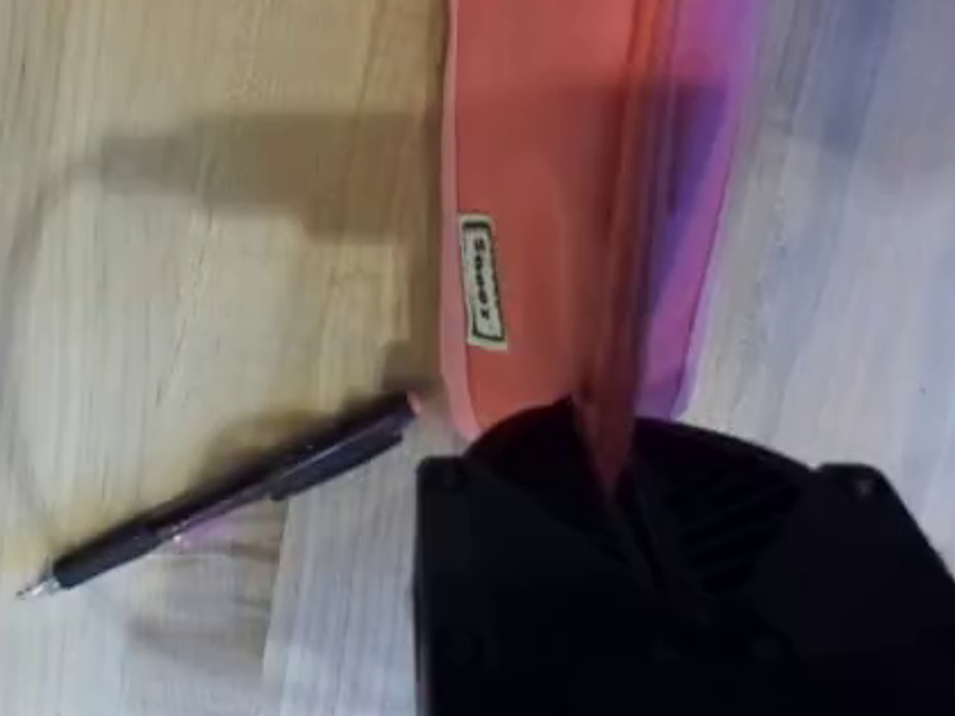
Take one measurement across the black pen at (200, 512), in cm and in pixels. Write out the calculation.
Actual size ≈ 14.4 cm
Endpoints: (29, 597), (413, 409)
Apparent size = sqrt((413 - 29)^2 + (597 - 409)^2) = 428 px
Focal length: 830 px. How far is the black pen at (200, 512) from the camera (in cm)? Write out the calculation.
Distance from the camera = focal length * actual size / apparent size = 830 * 14.4 / 428 = 27.9 cm
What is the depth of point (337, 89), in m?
0.259
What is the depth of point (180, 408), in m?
0.271
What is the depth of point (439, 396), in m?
0.272
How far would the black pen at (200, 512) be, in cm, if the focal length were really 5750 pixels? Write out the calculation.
Distance from the camera = focal length * actual size / apparent size = 5750 * 14.4 / 428 = 193.5 cm
